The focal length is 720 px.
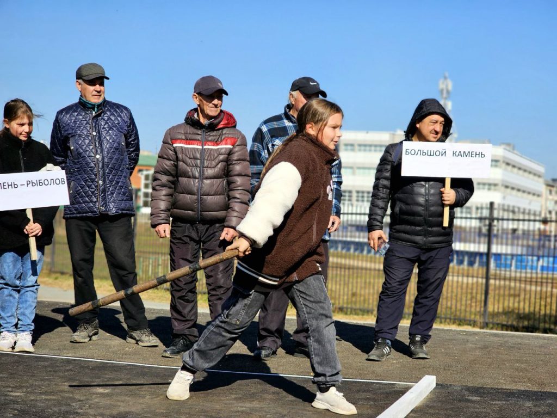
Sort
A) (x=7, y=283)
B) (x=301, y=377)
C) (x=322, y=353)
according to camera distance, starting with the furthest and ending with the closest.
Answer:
1. (x=7, y=283)
2. (x=301, y=377)
3. (x=322, y=353)

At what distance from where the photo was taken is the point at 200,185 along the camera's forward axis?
6242 mm

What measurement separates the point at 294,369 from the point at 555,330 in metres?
6.59

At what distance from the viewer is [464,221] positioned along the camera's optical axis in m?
15.3

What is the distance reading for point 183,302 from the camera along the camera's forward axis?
6.29m

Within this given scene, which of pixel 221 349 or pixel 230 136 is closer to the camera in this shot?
pixel 221 349

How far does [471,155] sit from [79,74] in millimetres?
3666

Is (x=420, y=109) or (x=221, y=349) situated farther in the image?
(x=420, y=109)

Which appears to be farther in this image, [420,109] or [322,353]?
[420,109]

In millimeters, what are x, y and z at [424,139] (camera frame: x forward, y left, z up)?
(6652, -1353, 647)

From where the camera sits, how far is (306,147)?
453 centimetres

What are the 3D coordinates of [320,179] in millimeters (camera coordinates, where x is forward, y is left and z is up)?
(4523, -262, 187)

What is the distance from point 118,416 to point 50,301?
5.68 m

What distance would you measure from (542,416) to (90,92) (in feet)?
15.2

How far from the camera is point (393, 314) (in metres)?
6.45

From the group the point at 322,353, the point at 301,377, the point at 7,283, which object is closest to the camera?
the point at 322,353

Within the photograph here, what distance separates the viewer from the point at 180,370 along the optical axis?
4.64 meters

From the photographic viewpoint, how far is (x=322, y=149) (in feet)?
15.1

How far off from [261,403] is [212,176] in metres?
2.30

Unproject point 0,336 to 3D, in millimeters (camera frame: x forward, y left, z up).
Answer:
(6328, 2451, -1119)

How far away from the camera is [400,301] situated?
650cm

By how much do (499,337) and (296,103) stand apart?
353 centimetres

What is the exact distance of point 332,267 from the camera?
16.2m
